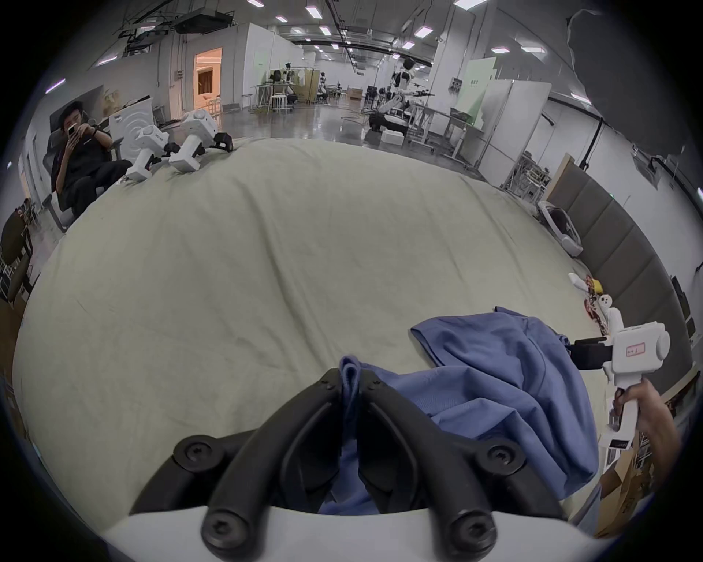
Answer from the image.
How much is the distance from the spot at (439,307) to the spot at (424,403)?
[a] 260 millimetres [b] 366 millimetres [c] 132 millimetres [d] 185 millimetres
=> c
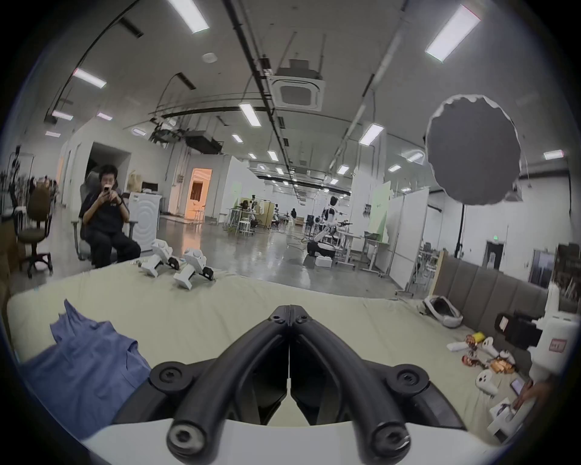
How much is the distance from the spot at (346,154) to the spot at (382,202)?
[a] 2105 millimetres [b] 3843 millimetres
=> b
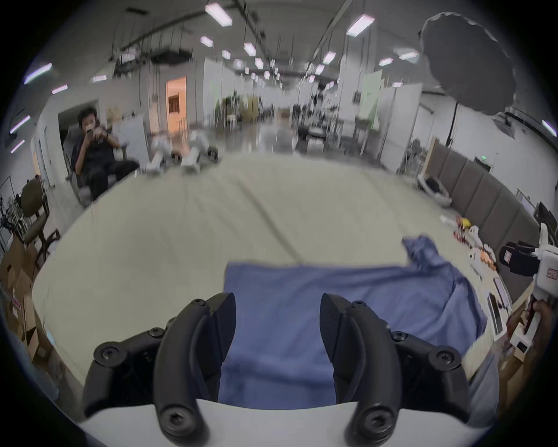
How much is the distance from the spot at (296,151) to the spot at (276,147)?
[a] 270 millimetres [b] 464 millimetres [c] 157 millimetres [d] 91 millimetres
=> b
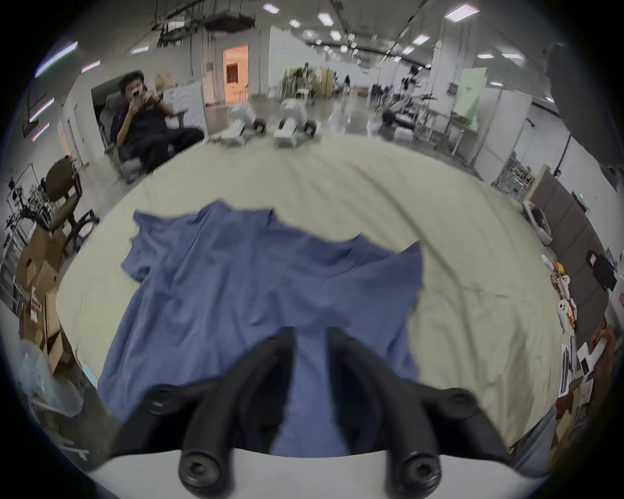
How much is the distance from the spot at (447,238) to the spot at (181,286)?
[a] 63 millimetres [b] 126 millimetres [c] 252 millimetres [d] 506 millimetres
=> d
